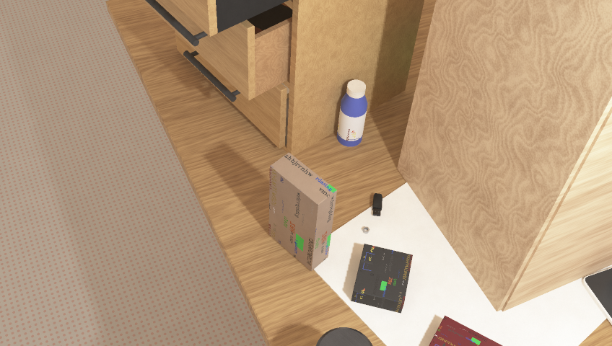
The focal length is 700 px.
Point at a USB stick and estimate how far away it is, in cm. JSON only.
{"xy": [377, 204], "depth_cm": 111.9}
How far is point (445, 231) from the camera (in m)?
1.088
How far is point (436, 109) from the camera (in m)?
1.000
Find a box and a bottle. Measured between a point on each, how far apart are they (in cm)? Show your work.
Box: pixel (382, 278), depth ~ 100.8 cm
Bottle: pixel (352, 114), depth ~ 114.9 cm
Difference in the image plane ~ 25.0 cm
Depth difference = 114.9 - 100.8 = 14.1 cm
Total distance = sqrt(difference in the image plane**2 + depth difference**2) = sqrt(25.0**2 + 14.1**2) = 28.7 cm
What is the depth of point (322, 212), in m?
0.944
